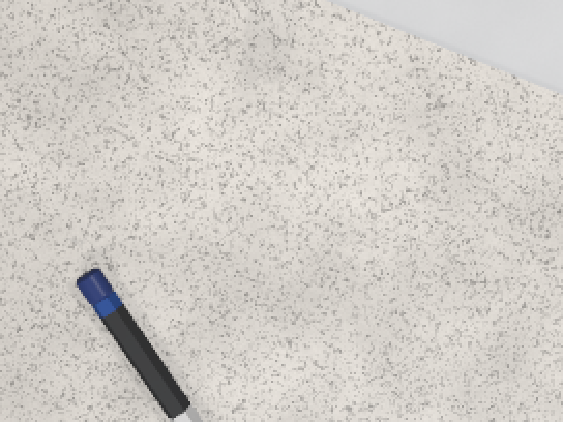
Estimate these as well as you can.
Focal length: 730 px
The camera sees the point at (x=303, y=272) at a depth of 24.6cm.
The point at (x=179, y=373) and the pencil seen at (x=156, y=377) are 1.2cm apart.
From the point at (x=79, y=89) to the point at (x=317, y=168) it is 8.1cm.
